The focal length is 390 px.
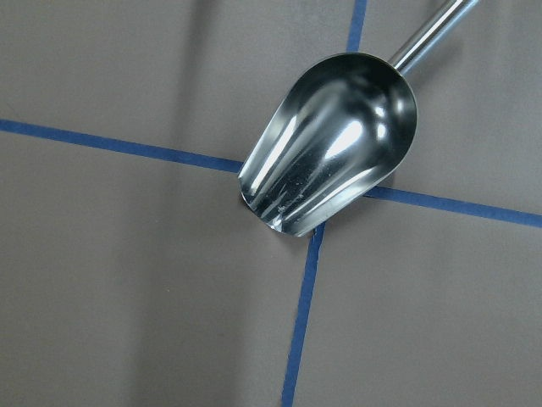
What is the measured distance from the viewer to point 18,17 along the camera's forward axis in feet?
1.11

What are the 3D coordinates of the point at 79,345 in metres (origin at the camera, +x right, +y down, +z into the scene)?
(-0.161, 0.120, 0.327)

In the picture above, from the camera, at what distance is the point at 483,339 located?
1.035 feet

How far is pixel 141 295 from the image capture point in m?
0.33

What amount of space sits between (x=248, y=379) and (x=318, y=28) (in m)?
0.30

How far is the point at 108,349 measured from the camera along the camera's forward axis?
0.33 m

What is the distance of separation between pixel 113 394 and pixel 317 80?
0.30 metres

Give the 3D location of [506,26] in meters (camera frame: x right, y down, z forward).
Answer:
(0.193, -0.145, 0.321)

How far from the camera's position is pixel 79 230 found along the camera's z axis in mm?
330

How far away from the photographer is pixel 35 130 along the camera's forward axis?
1.094 feet

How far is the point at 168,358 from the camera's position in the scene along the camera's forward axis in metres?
0.32

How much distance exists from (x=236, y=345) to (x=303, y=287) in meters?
0.07

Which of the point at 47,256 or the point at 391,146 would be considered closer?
the point at 391,146

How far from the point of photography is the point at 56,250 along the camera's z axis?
12.98 inches

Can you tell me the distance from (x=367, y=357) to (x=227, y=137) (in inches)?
8.42

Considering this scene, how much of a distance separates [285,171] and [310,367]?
0.16 m

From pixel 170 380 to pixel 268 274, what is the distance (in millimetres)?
119

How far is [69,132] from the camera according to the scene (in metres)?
0.33

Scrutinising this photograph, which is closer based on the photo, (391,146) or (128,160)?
(391,146)

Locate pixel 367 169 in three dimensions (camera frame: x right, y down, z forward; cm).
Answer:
(7.1, -2.5, 29.4)
